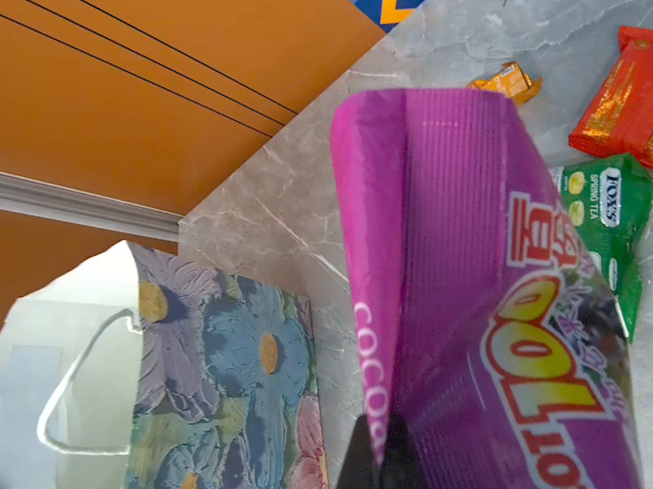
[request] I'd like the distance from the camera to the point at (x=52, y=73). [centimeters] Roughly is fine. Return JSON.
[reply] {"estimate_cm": 58}
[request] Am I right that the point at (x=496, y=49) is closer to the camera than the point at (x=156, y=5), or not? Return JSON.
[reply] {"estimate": true}
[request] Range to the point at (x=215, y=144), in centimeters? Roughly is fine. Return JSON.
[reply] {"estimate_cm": 74}
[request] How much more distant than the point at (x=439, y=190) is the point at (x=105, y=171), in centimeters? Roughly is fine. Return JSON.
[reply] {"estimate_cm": 69}
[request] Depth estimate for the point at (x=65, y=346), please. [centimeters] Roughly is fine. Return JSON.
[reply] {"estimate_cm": 38}
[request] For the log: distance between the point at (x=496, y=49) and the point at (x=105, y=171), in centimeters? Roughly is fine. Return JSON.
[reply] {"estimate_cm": 68}
